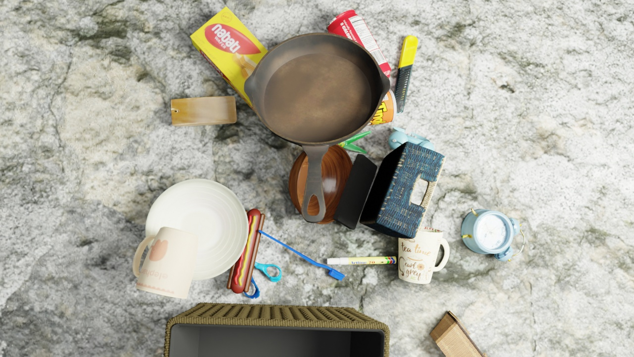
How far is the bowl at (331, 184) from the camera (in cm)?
83.1
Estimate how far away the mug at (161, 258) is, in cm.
74.6
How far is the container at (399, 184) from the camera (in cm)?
79.5
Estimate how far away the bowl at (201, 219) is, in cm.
81.8
